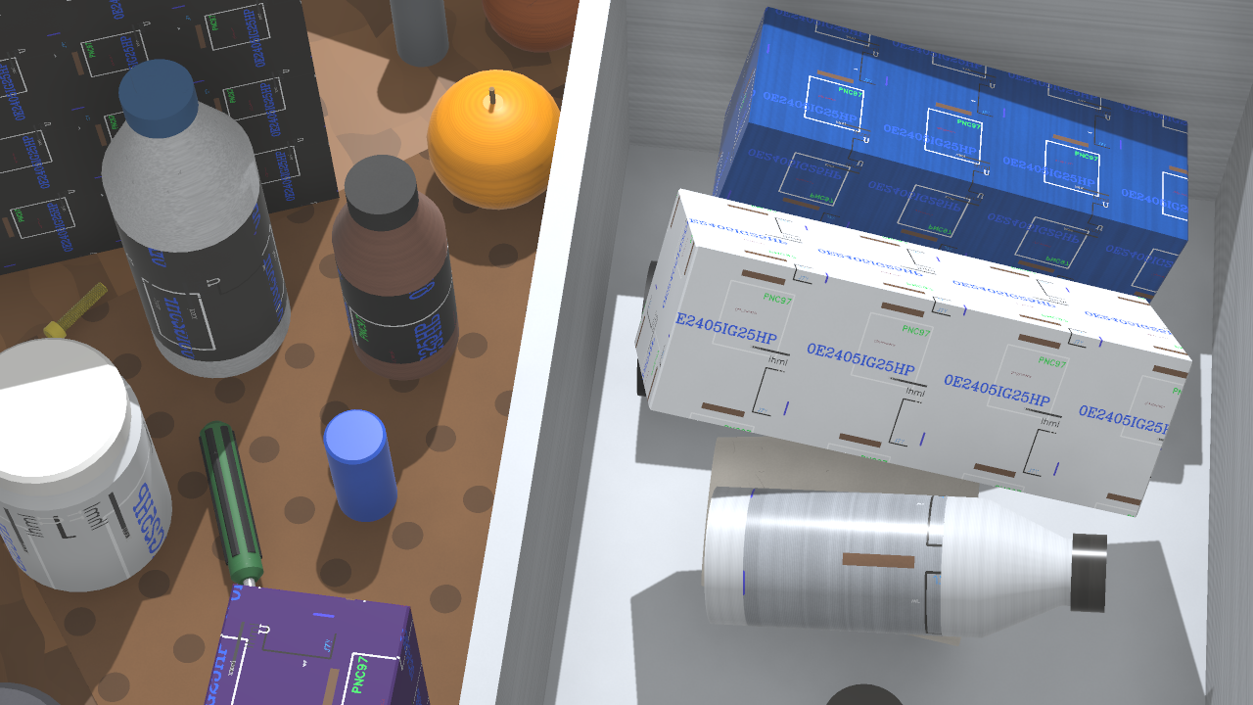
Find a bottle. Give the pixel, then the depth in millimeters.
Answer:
[195,226], 1094 millimeters

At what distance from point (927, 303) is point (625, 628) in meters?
0.216

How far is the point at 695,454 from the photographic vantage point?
1.172 m

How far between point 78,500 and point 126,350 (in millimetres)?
147

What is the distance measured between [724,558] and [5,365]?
0.308 metres

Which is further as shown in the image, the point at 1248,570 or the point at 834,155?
the point at 834,155

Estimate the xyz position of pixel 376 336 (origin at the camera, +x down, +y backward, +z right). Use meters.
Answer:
(-0.007, -1.166, -0.110)

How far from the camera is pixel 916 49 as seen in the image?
45.04 inches

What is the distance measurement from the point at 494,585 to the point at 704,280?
0.462ft

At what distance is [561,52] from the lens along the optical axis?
1289 millimetres

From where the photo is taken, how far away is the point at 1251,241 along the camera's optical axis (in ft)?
3.649

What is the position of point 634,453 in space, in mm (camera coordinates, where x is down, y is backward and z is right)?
(45, -1173, 4)

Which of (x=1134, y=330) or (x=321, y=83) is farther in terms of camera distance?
(x=321, y=83)

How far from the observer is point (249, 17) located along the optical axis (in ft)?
3.667

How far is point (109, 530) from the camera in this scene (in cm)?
110.3

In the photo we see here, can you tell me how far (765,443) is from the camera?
1.094m

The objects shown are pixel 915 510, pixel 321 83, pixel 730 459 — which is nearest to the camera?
pixel 915 510

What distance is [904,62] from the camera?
113.7 cm
